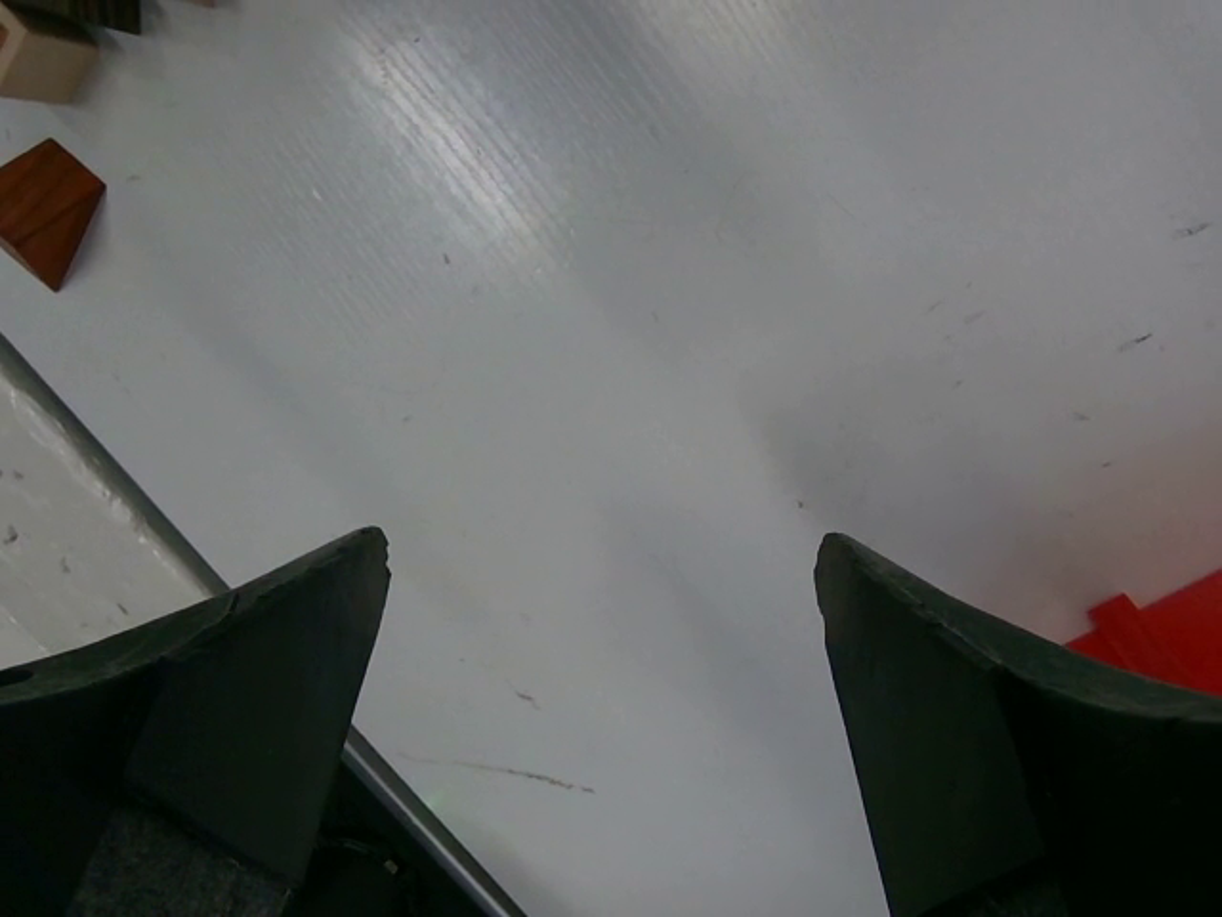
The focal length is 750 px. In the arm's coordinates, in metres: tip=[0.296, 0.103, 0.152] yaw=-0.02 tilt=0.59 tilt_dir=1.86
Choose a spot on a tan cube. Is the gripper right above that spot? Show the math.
Tan cube: at (48, 56)
Where the gripper would land: (691, 386)
Gap right in the image ≈ -0.237 m
Gap up in the image ≈ 0.118 m
Image right, in the arm's axes = (cos(yaw), sin(yaw)) = (cos(-0.02), sin(-0.02)) = (1.000, -0.020)
Image up, in the arm's axes = (-sin(yaw), cos(yaw)) = (0.020, 1.000)
Move = gap right * image right + gap up * image up = -0.237 * (1.000, -0.020) + 0.118 * (0.020, 1.000) = (-0.235, 0.123) m
Goal = tip + move = (0.296, 0.103) + (-0.235, 0.123) = (0.061, 0.226) m
Distance to move = sqrt((-0.235)^2 + 0.123^2) = 0.265 m
Lined up (within 0.02 m)? 0.265 >= 0.02, so no
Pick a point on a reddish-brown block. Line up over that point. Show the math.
Reddish-brown block: at (48, 191)
Where the gripper would land: (691, 386)
Gap right in the image ≈ -0.257 m
Gap up in the image ≈ 0.072 m
Image right, in the arm's axes = (cos(yaw), sin(yaw)) = (cos(-0.02), sin(-0.02)) = (1.000, -0.020)
Image up, in the arm's axes = (-sin(yaw), cos(yaw)) = (0.020, 1.000)
Move = gap right * image right + gap up * image up = -0.257 * (1.000, -0.020) + 0.072 * (0.020, 1.000) = (-0.256, 0.077) m
Goal = tip + move = (0.296, 0.103) + (-0.256, 0.077) = (0.040, 0.180) m
Distance to move = sqrt((-0.256)^2 + 0.077^2) = 0.267 m
Lined up before the move (within 0.02 m)? 0.267 >= 0.02, so no
